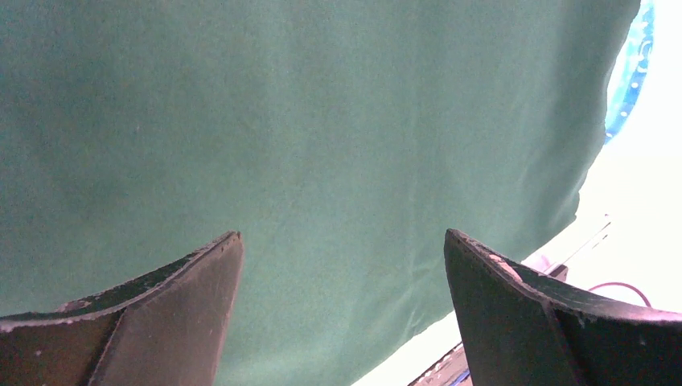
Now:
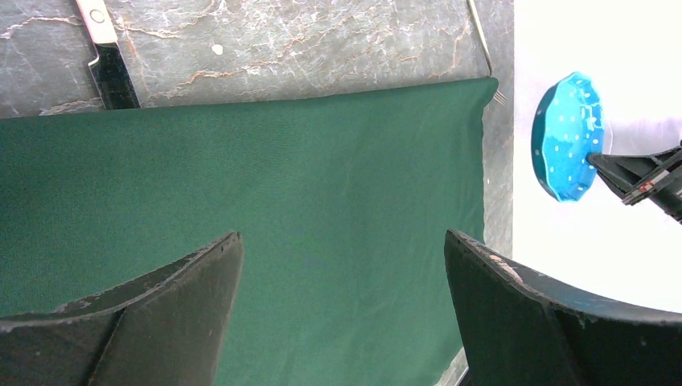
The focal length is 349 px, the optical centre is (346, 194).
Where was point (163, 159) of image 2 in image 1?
out of view
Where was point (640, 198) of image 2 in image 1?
out of view
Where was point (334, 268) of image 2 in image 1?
[388, 41]
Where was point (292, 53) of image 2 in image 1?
out of view
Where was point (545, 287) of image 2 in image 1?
on the gripper
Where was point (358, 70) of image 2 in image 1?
out of view
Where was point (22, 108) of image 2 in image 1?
out of view
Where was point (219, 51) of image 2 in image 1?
out of view
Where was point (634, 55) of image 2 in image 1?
out of view
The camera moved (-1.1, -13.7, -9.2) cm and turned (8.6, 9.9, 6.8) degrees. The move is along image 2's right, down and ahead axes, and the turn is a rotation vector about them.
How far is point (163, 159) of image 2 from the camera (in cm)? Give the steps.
Match in image 1: out of view, so can't triangulate
Depth by eye ≈ 19.4 cm
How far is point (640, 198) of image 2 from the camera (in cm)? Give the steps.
Match in image 1: out of view, so can't triangulate
Depth by eye ≈ 53.9 cm
